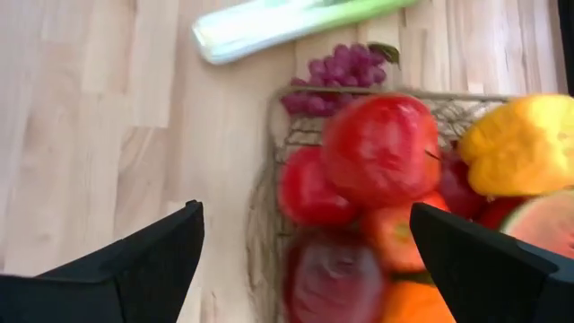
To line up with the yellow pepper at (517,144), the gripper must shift right.
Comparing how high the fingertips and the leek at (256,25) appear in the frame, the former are lower.
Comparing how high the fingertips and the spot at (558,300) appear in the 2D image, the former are higher.
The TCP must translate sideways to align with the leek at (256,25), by 41mm to the left.
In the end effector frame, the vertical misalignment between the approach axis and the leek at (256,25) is 84mm up.
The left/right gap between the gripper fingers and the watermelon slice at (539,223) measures 170mm to the right.
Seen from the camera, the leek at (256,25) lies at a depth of 301mm.
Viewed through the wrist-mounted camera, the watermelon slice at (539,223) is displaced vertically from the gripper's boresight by 56mm down.
